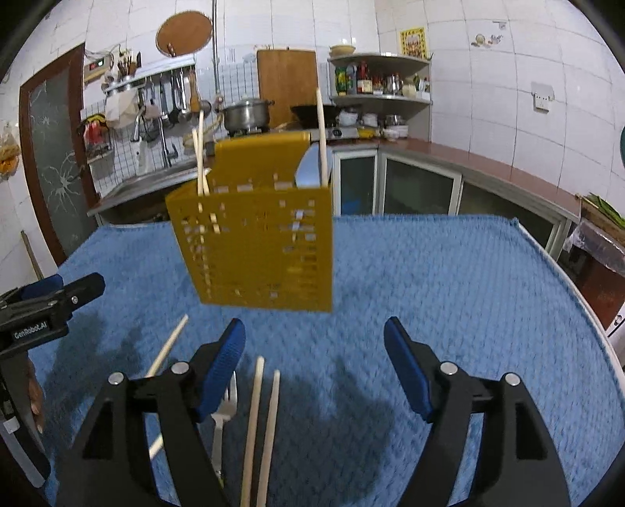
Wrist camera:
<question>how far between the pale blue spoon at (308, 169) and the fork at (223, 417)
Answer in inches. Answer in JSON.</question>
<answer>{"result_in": 9}</answer>
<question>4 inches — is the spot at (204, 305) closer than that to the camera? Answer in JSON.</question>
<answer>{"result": false}</answer>
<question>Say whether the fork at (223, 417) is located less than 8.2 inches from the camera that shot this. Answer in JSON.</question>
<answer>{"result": true}</answer>
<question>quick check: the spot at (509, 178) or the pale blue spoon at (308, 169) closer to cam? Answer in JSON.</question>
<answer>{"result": "pale blue spoon at (308, 169)"}</answer>
